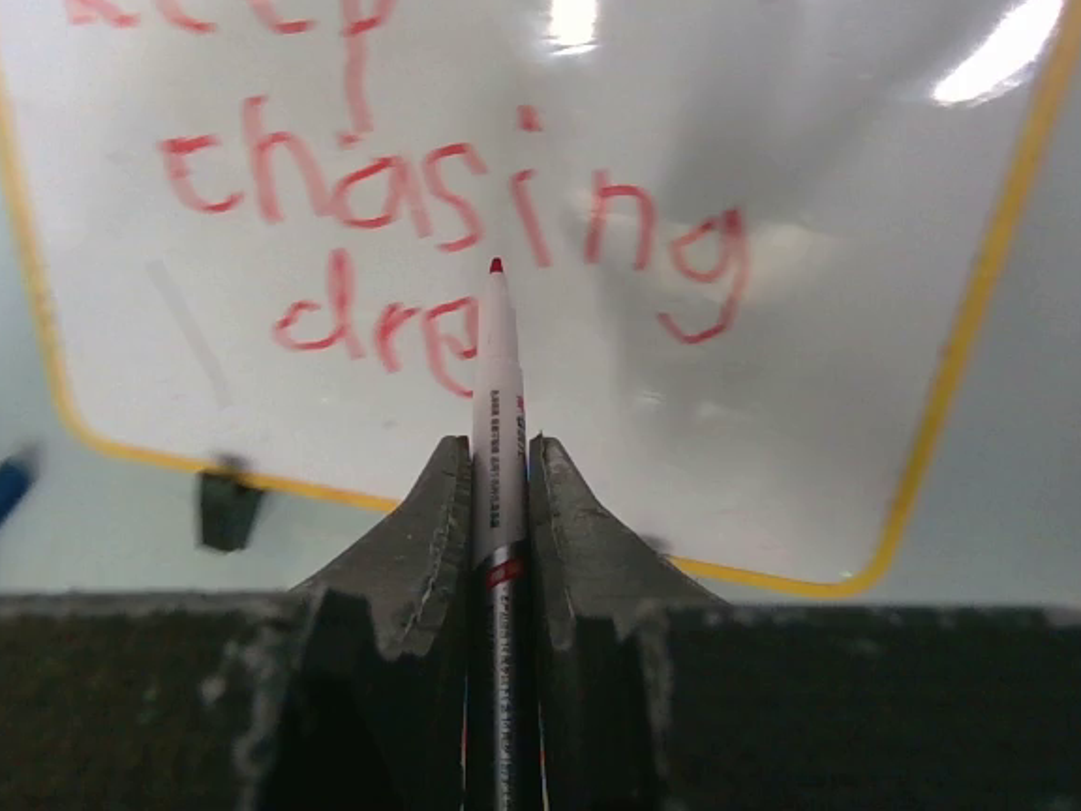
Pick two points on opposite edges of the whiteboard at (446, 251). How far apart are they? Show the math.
Physical size ≈ 30.3 cm
Edges: (25, 251), (1003, 251)
Size in pixels = 1003 - 25 = 978 px
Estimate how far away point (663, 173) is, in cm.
22.1
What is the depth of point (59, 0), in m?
0.23
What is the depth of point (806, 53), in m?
0.20
